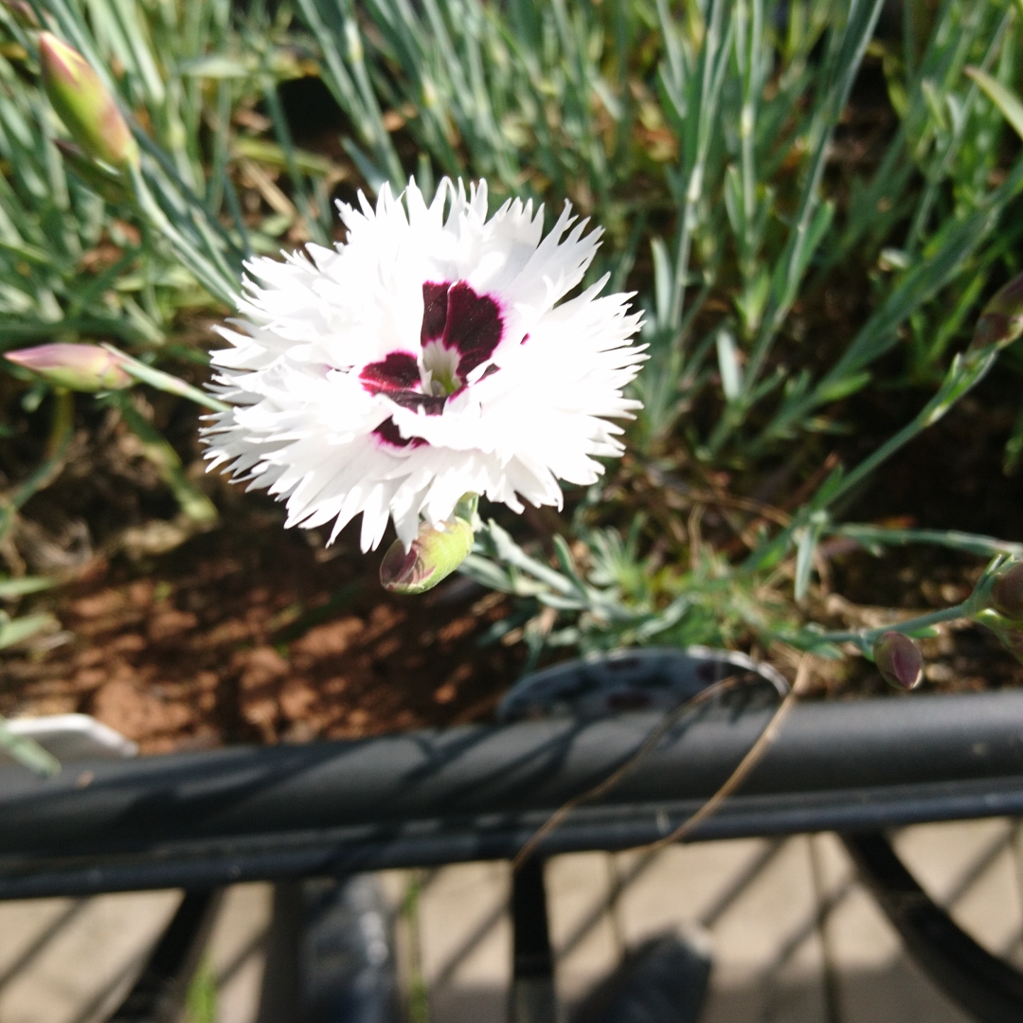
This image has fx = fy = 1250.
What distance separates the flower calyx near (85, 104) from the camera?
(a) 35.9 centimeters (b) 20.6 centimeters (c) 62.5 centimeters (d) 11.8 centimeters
d
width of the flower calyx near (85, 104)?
0.5 centimeters.
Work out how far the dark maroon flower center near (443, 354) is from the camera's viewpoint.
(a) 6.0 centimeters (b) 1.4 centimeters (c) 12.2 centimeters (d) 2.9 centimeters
c
